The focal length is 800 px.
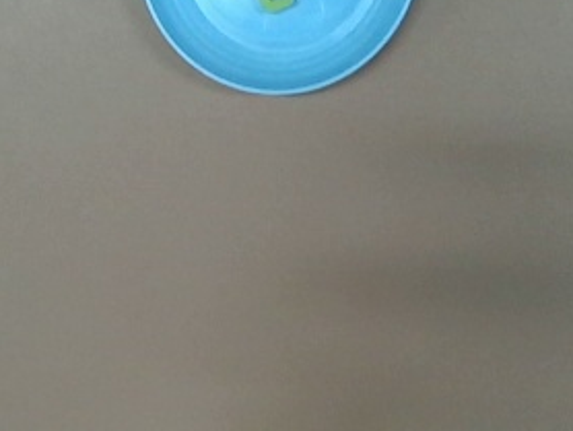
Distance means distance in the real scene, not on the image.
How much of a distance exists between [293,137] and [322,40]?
75mm

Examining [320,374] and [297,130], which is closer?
[297,130]

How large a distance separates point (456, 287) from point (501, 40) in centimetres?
19.3

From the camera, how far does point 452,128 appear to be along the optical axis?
620 millimetres

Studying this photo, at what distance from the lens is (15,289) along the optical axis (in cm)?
63.8

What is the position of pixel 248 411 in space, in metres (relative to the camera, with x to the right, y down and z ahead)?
(-0.033, 0.165, 0.665)

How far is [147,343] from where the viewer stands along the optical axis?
0.650 metres

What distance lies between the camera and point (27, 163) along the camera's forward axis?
617 millimetres

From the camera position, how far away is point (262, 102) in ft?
2.007

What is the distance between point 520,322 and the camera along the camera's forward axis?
25.76 inches

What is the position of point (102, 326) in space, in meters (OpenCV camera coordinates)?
(-0.152, 0.092, 0.647)

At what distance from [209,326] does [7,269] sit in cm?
17.1

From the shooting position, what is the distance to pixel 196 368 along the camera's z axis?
65.6 centimetres

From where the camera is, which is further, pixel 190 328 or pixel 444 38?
pixel 190 328

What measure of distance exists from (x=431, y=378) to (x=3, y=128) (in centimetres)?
39.8

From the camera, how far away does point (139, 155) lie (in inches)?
24.33
